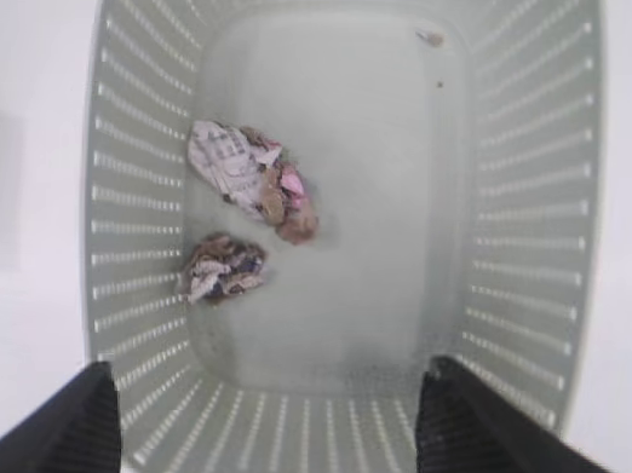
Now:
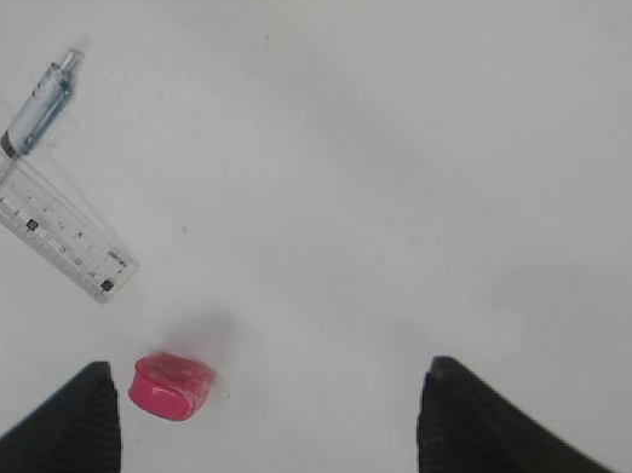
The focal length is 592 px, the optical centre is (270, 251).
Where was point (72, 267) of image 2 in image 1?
out of view
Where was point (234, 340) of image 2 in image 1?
out of view
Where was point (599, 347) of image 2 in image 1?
out of view
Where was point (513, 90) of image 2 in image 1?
out of view
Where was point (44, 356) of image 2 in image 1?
out of view
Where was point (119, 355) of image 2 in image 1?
out of view
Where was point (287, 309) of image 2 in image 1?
out of view
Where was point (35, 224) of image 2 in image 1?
out of view
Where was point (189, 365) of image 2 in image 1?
out of view
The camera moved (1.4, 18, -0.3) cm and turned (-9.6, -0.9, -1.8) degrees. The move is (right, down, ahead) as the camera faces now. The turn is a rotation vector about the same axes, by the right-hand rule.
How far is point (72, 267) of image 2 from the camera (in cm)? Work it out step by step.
In image 1: out of view, so can't triangulate
Estimated depth ≈ 32.5 cm
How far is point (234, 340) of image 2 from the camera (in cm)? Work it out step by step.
In image 1: out of view, so can't triangulate
Estimated depth ≈ 32.6 cm
